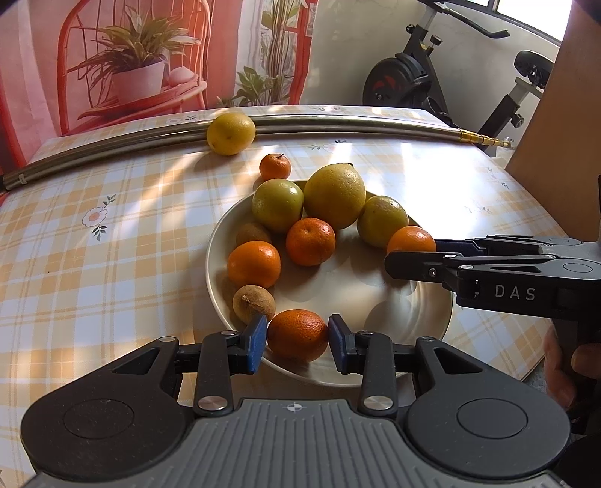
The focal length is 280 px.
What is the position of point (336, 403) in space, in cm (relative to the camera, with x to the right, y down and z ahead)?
(1.0, 3.6, 6.1)

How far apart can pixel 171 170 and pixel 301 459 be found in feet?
1.079

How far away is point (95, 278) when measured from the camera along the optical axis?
197mm

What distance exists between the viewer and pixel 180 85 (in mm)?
588

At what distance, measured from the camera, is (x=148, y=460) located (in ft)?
0.125

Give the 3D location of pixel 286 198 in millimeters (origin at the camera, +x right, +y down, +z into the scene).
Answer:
(-7, -45, 220)

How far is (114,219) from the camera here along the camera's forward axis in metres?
0.243

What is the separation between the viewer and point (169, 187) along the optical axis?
28.2cm

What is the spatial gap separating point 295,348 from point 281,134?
335 mm

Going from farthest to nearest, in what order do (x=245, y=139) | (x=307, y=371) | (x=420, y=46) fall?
(x=420, y=46) → (x=245, y=139) → (x=307, y=371)

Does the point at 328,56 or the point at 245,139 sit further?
the point at 328,56

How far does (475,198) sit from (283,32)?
82.1 cm

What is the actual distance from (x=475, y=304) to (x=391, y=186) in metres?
0.246

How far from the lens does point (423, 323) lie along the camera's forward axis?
0.656 feet

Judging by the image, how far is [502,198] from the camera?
0.376 m

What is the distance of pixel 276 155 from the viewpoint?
293 millimetres

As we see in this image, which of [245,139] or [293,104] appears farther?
[293,104]

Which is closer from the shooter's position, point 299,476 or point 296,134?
point 299,476

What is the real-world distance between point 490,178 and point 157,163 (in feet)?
1.793

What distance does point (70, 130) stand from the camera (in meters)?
0.417

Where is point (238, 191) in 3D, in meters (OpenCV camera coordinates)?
(-0.060, -0.067, 0.290)

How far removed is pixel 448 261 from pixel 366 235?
0.328 ft

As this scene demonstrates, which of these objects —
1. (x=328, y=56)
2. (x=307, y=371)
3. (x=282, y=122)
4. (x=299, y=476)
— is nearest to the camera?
(x=299, y=476)
